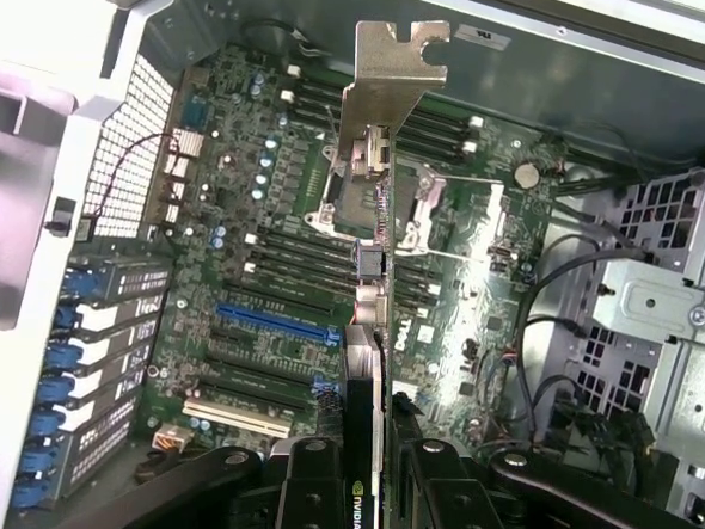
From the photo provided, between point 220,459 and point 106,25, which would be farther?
point 106,25

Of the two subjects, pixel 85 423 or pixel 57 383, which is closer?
pixel 57 383

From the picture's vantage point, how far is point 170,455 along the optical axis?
13.22 inches

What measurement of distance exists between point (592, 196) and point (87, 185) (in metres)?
0.382

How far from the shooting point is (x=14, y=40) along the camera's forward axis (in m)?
0.385

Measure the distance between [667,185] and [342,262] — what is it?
252 millimetres

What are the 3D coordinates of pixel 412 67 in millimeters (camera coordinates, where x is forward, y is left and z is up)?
(120, -15, 50)

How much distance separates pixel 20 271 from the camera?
0.385 metres

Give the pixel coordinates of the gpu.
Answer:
(373, 274)

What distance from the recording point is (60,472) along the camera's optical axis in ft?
0.882

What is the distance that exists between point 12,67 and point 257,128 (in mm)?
218

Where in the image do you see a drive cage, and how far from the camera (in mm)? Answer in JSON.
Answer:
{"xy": [660, 297], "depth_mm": 310}

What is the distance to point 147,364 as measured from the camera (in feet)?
1.229

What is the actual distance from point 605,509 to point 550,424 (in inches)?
11.45

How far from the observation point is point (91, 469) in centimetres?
31.1

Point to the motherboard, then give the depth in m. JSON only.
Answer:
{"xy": [247, 213], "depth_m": 0.376}

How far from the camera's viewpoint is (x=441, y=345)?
38.6cm

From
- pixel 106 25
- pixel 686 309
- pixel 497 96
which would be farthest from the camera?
pixel 497 96

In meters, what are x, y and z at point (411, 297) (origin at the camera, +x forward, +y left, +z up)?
(0.383, -0.048, -0.027)

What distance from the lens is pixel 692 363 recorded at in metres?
0.313
